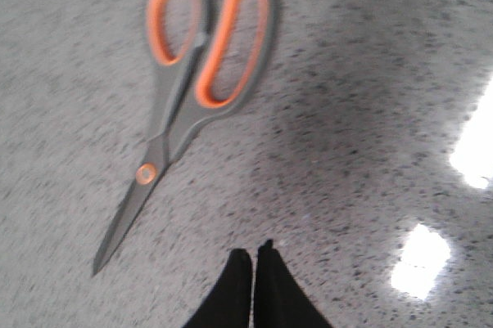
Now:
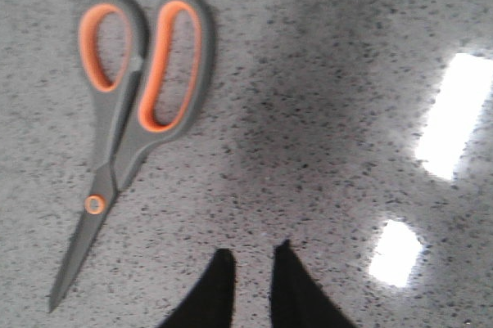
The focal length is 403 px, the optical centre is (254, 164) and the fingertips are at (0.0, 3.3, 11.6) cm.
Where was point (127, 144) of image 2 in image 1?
[182, 117]
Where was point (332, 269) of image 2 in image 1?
[372, 257]
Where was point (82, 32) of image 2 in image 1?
[150, 6]
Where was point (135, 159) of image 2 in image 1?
[189, 132]
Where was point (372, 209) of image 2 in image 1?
[418, 200]
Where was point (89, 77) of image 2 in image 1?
[153, 50]
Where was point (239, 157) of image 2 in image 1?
[288, 138]
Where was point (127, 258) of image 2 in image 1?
[171, 229]
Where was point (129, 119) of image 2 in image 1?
[187, 92]
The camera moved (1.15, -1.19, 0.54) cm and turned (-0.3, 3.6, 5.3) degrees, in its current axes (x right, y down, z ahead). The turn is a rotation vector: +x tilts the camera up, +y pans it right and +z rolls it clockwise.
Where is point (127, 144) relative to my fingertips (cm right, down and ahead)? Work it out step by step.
Same point in image 1: (182, 117)
Lens distortion: small
Corrected for the turn = (182, 117) rotated by (0.3, -3.6, -5.3) degrees = (151, 122)
Shift in x = 151 − 127 = 24 px
Pixels from centre = 151 − 254 = -103 px
Depth = (focal length × move right − pixels from centre × move ahead) / shift = (403 × 1.15 − (-103) × 0.54) / 24 = (463.45 − (-55.62)) / 24 = 519.07 / 24 = 21.6 cm
Right of the camera = (x − centre x) × depth / focal length = (127 − 254) × 21.6 / 403 = -6.8 cm
Down from the camera = (y − centre y) × depth / focal length = (144 − 164) × 21.6 / 403 = -1.1 cm
From the fingertips = (right, down, depth) − fingertips = (-6.8, -1.1, 21.6) − (0.0, 3.3, 11.6) = (-6.8, -4.4, 10.0) cm
Between the fingers? no
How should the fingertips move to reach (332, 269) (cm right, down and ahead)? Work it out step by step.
Same point in image 1: (372, 257)
Lens distortion: small
Corrected for the turn = (372, 257) rotated by (0.3, -3.6, -5.3) degrees = (353, 243)
Shift in y = 243 − 269 = -26 px
Pixels from centre = 243 − 164 = 79 px
Depth = (focal length × move down − pixels from centre × move ahead) / shift = (403 × (-1.19) − 79 × 0.54) / (-26) = (-479.57 − 42.66) / (-26) = -522.23 / (-26) = 20.1 cm
Right of the camera = (x − centre x) × depth / focal length = (332 − 254) × 20.1 / 403 = 3.9 cm
Down from the camera = (y − centre y) × depth / focal length = (269 − 164) × 20.1 / 403 = 5.2 cm
From the fingertips = (right, down, depth) − fingertips = (3.9, 5.2, 20.1) − (0.0, 3.3, 11.6) = (3.9, 1.9, 8.5) cm
Between the fingers? no
